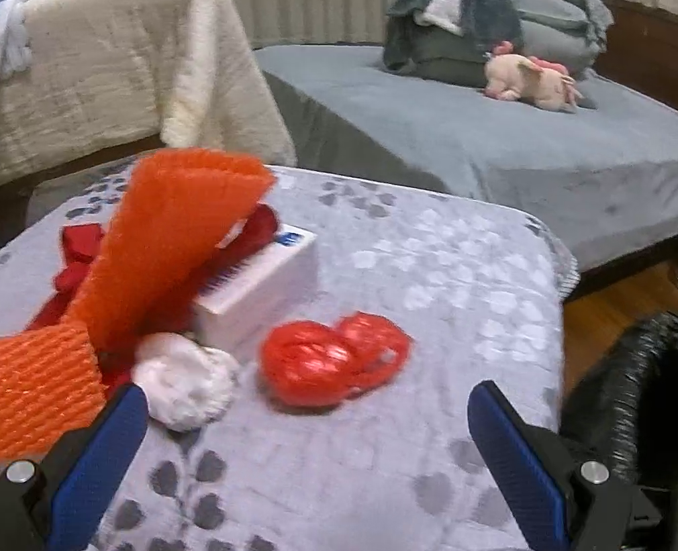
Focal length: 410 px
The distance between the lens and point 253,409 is 9.3 inches.
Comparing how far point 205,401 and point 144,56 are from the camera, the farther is point 144,56.
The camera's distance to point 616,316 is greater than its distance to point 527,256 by 25.9 inches.
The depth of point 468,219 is 16.3 inches.
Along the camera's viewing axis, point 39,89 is 16.9 inches out.
